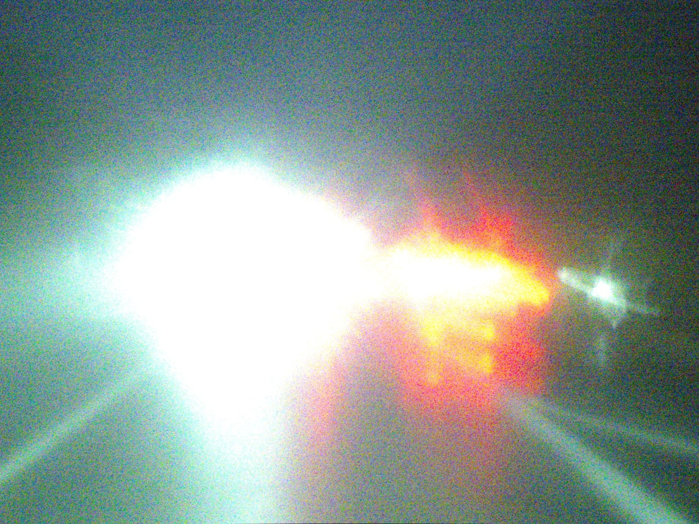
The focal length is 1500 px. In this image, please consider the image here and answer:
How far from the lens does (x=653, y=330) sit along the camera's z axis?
32527 millimetres

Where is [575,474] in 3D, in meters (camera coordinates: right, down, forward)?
(1.44, 1.35, 9.54)

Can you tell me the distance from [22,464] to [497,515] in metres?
3.27

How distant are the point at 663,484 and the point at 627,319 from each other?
24.3 meters

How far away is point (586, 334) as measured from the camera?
32.8m

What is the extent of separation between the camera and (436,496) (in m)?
8.50

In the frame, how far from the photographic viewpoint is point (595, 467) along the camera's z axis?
980 centimetres

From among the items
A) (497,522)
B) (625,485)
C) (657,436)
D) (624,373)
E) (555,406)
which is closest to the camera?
(497,522)

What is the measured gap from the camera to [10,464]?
30.8 feet

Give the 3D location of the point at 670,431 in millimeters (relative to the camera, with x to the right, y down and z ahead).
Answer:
(2497, 1311, 11639)

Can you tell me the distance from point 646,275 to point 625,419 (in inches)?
803

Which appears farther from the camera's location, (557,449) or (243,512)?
(557,449)

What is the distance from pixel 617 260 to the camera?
32721 mm

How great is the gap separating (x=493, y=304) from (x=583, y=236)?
3.24m

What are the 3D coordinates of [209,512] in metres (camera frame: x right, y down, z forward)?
(-0.74, 1.32, 7.92)

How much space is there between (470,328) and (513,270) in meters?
1.68

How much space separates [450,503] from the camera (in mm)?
8085

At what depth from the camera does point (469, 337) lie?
34.9m

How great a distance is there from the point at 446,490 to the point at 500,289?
26526 mm

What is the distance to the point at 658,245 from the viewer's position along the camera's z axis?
32520 millimetres

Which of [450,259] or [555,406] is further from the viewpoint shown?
[450,259]

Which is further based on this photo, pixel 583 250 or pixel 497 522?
pixel 583 250

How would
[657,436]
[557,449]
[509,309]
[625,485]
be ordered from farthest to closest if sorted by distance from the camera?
[509,309]
[657,436]
[557,449]
[625,485]
